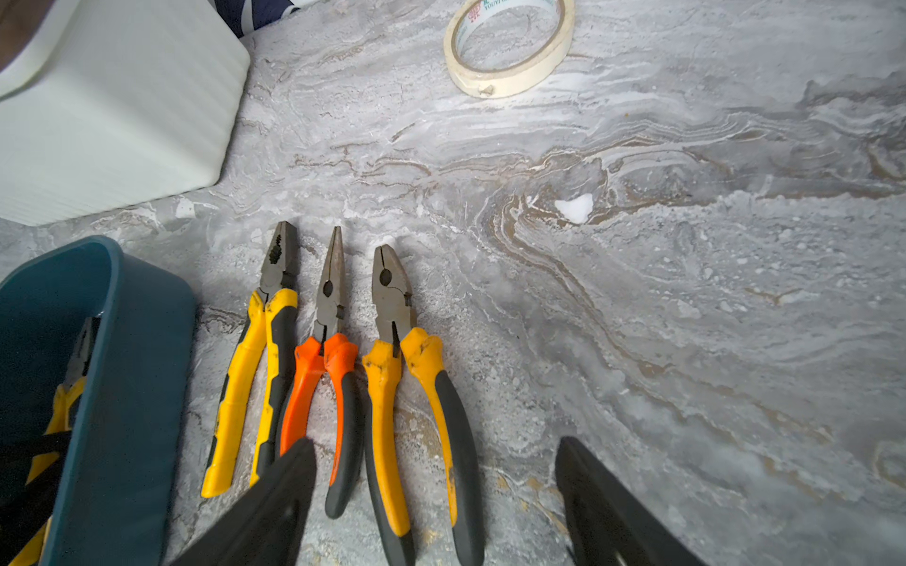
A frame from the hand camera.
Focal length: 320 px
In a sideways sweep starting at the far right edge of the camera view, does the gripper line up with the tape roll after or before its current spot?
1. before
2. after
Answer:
1.
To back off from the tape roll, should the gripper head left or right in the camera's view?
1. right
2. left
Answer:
2.
